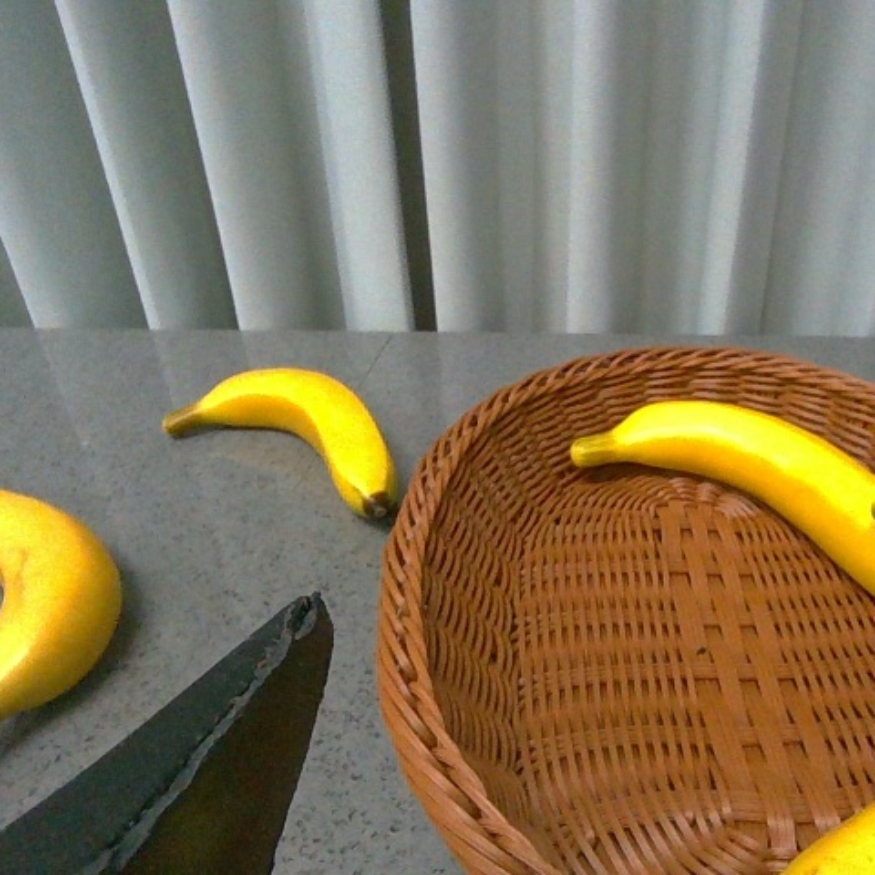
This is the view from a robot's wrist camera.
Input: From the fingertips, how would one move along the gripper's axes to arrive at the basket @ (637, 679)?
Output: right: 27mm, then down: 144mm, then forward: 118mm
